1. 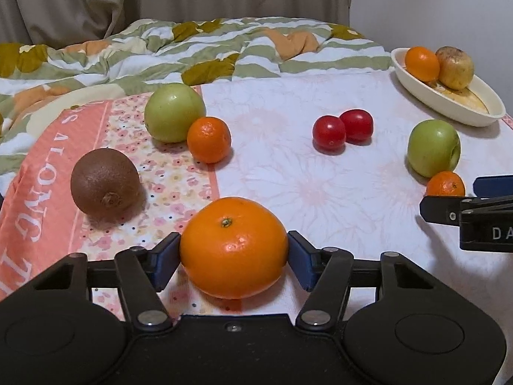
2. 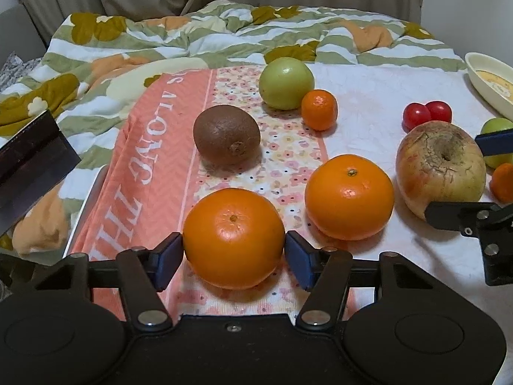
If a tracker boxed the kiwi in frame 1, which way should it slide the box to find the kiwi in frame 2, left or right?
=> Right.
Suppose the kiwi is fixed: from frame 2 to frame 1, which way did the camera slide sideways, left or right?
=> Right.
